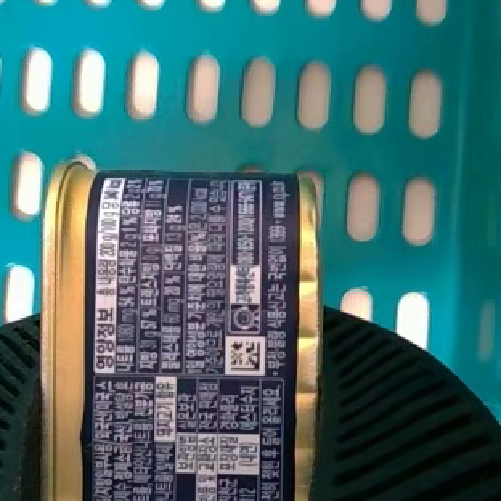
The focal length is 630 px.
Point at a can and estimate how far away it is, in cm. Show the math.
Position in the image: (182, 309)
Endpoints: (42, 408), (315, 412)
Span in pixels = sqrt((315 - 42)^2 + (412 - 408)^2) = 273 px
True span: about 4.6 cm
Depth = focal length * true span / span in pixels = 630 * 4.6 / 273 = 10.6 cm
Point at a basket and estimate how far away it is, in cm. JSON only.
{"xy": [495, 106], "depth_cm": 18.7}
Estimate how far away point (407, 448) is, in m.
0.09
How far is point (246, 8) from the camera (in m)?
0.20
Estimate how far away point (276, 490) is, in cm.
10.4
